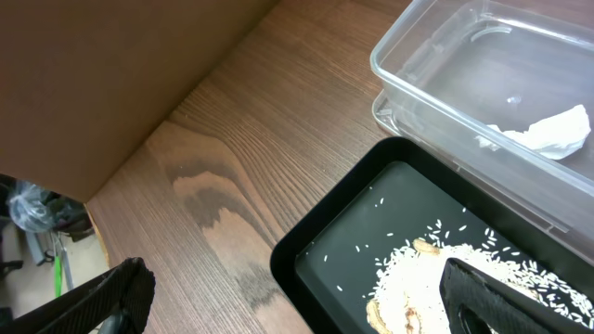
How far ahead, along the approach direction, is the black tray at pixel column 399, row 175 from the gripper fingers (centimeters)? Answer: 21
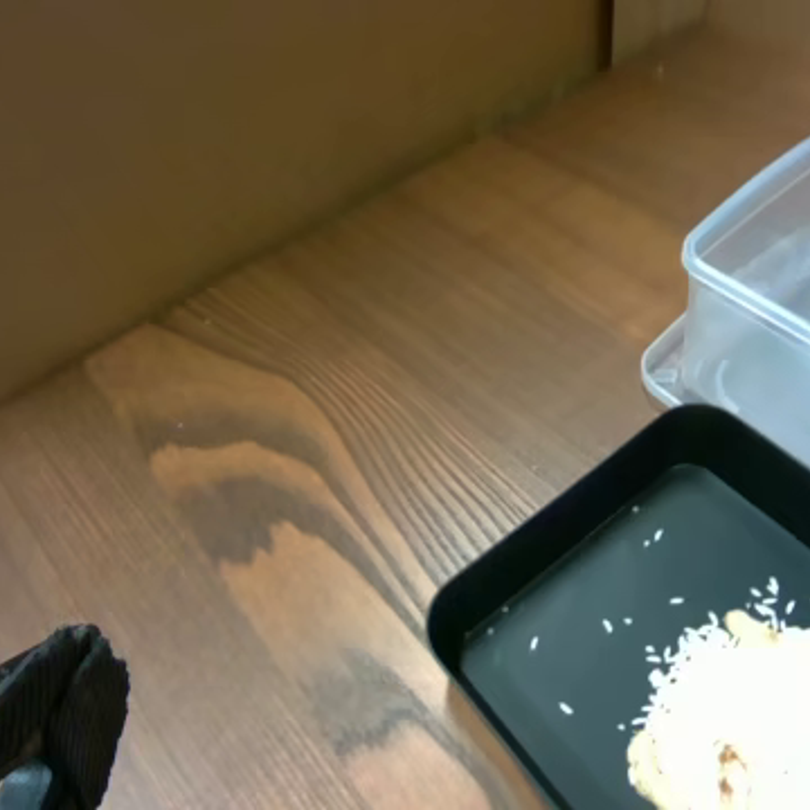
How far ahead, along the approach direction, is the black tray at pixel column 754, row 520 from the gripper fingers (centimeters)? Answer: 24
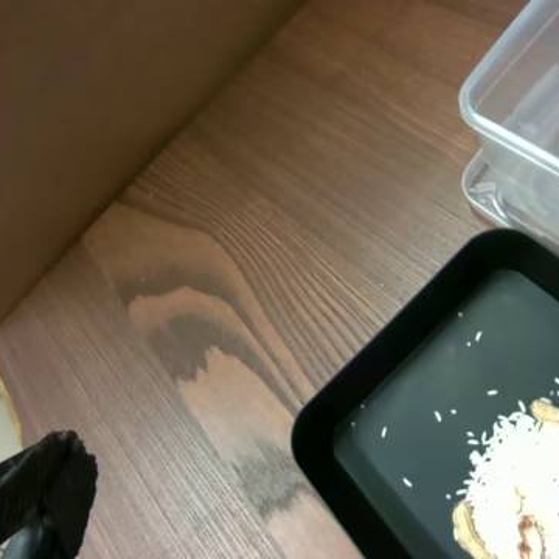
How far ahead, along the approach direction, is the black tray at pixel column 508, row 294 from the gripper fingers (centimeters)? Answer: 21
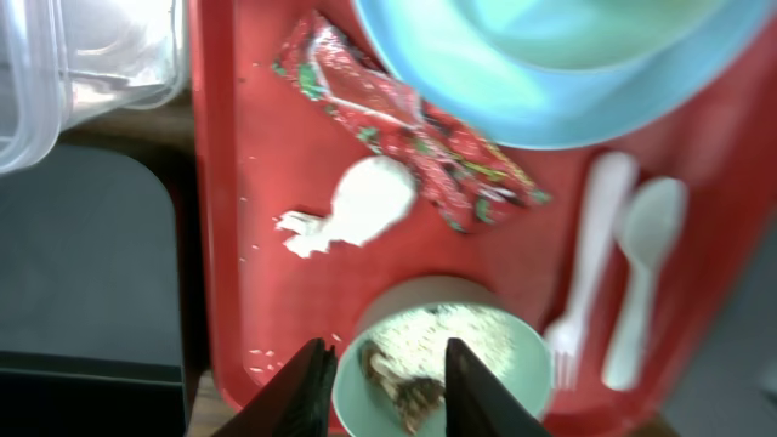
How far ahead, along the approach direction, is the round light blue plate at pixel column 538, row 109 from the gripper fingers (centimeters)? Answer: 13
